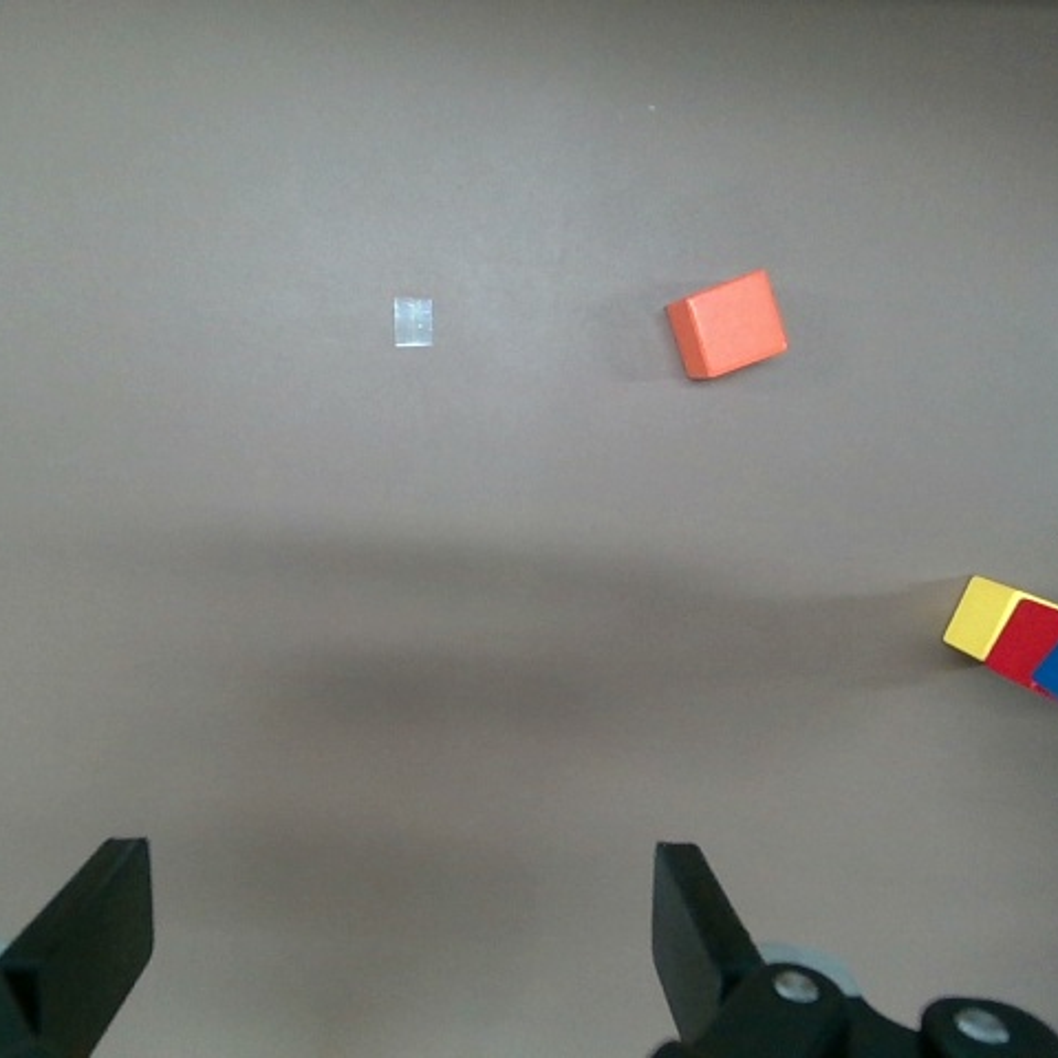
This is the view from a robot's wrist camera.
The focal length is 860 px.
From the camera's view, a person staring at the orange cube seen at (x=728, y=329) hears 'look at the yellow block seen at (x=988, y=605)'. Which way do they turn, left or right?
=> Right
If a reach ended at the red block seen at (x=1037, y=627) instead of the orange cube seen at (x=728, y=329), which way must the arm go to fix it, right or left?
=> Left
If the photo were flipped upside down, which of the yellow block seen at (x=988, y=605) or the orange cube seen at (x=728, y=329) would end up nearer the bottom edge?
=> The orange cube
